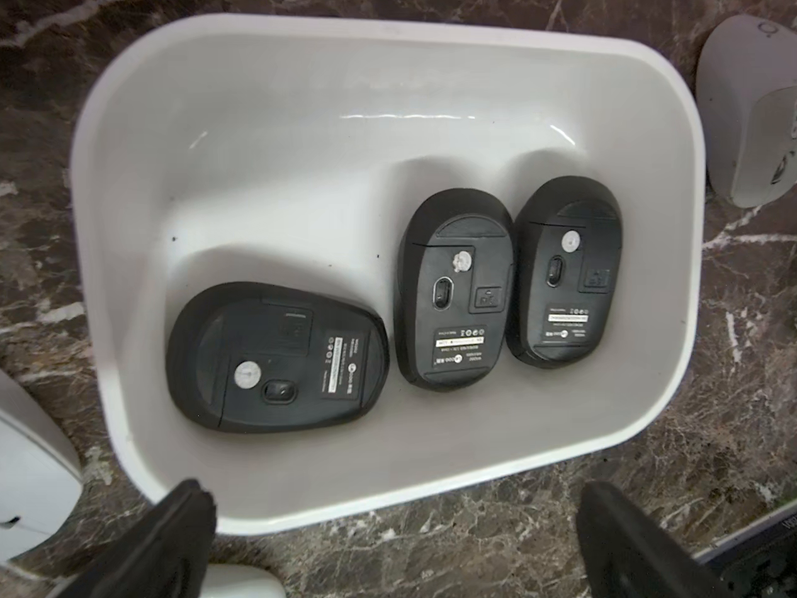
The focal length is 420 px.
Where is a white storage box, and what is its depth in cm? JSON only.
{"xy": [263, 134], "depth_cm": 19.2}
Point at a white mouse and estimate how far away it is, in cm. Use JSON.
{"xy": [759, 109], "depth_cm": 23.5}
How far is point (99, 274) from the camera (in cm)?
12.8
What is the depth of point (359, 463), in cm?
18.1
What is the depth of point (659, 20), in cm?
24.9
